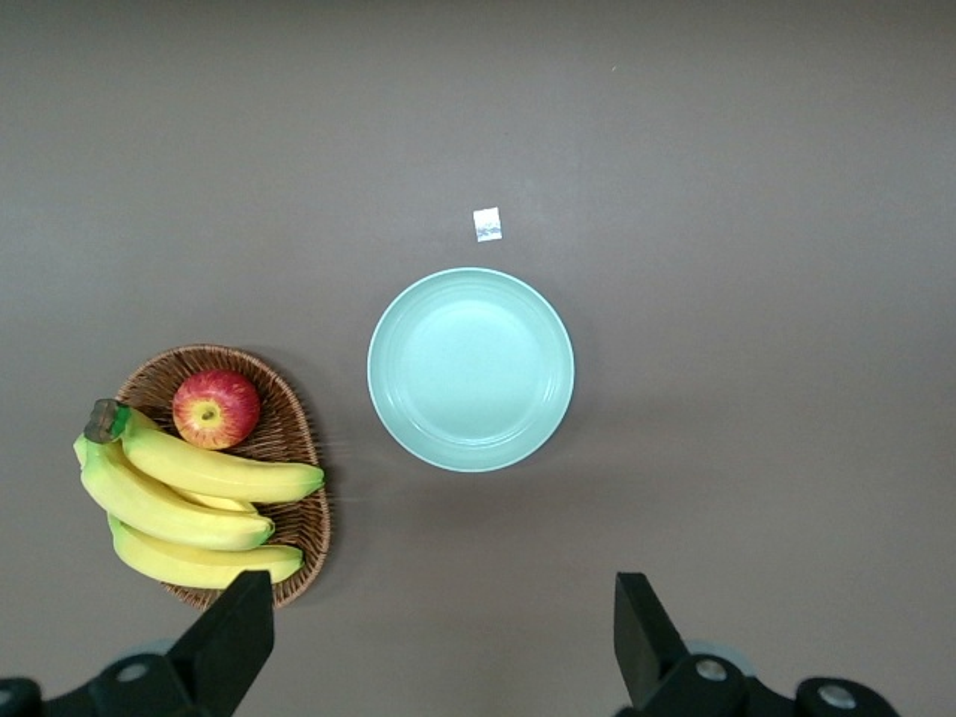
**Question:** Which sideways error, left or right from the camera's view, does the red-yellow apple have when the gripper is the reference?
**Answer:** left

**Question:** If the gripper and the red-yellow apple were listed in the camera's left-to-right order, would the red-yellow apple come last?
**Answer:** no

